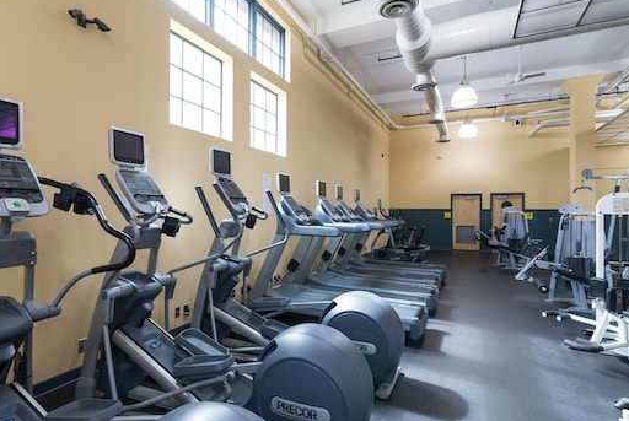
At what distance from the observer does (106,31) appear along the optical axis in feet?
8.84

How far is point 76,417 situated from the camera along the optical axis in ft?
5.23

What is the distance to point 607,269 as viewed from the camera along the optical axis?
4035mm

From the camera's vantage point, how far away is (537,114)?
9.80 meters

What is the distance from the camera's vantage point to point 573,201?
781 cm

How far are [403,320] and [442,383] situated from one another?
2.67ft

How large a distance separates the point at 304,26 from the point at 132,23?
9.63ft

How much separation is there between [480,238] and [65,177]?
9713mm

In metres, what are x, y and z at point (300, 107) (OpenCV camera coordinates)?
(-0.26, -1.75, 5.96)

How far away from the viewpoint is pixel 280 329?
3.19 m

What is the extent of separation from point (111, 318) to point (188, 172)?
1.86 m

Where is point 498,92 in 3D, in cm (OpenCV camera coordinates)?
(477, -310, 952)

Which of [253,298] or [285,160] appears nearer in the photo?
[253,298]

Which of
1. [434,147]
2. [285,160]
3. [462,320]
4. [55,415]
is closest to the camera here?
[55,415]

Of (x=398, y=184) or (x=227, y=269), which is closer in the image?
(x=227, y=269)

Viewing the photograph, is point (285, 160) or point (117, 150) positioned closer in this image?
point (117, 150)

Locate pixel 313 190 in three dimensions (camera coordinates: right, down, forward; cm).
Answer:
(-3, -37, 657)

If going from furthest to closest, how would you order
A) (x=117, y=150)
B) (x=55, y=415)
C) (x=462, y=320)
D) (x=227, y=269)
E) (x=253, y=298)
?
1. (x=462, y=320)
2. (x=253, y=298)
3. (x=227, y=269)
4. (x=117, y=150)
5. (x=55, y=415)

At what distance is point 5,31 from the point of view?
6.89ft

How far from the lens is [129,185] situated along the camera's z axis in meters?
2.21

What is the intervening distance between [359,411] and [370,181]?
343 inches

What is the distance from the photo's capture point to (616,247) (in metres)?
8.40

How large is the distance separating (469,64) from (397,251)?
14.1 feet
